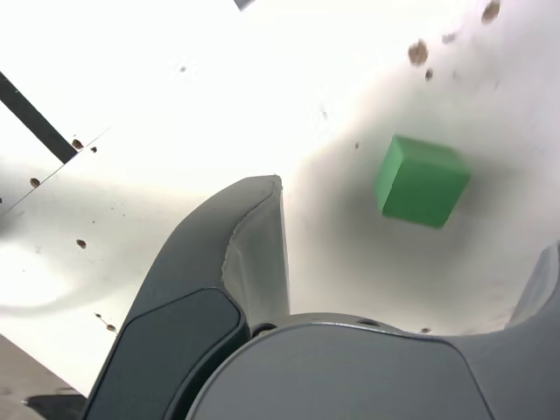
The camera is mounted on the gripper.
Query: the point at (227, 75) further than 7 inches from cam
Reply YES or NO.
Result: YES
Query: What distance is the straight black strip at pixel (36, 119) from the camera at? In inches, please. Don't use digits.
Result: Ten inches
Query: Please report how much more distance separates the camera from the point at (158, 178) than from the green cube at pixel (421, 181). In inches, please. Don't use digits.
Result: Three inches
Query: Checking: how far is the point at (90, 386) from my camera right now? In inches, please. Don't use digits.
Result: Eighteen inches
